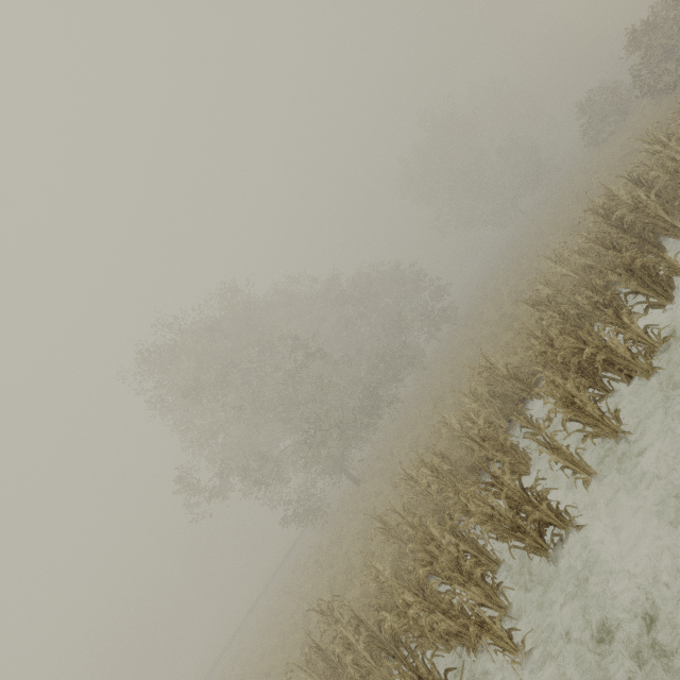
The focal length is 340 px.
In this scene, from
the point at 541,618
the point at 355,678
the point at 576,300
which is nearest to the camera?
the point at 541,618

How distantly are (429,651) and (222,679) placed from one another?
2202 centimetres

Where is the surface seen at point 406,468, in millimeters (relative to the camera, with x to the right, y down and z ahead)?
(3201, 6172, 16391)

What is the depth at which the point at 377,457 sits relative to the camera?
2373cm

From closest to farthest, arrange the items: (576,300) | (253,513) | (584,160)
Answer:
(576,300)
(584,160)
(253,513)

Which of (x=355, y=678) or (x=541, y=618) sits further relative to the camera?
(x=355, y=678)

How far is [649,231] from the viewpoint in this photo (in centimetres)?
842

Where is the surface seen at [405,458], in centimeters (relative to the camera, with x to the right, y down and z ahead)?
(317, 574, 1647)

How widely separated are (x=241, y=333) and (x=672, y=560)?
22391mm

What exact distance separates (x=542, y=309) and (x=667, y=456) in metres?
5.54

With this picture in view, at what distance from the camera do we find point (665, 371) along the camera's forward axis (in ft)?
21.1

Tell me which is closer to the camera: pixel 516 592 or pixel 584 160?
pixel 516 592

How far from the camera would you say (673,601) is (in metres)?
4.14

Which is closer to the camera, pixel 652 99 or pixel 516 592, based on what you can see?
pixel 516 592

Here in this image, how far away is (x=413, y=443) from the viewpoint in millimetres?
18281

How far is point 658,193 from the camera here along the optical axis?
9.23 metres

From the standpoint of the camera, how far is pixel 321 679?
26.3ft

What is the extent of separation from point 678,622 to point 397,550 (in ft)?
23.4

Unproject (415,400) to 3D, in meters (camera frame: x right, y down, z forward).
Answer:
(5.88, 4.64, 26.30)
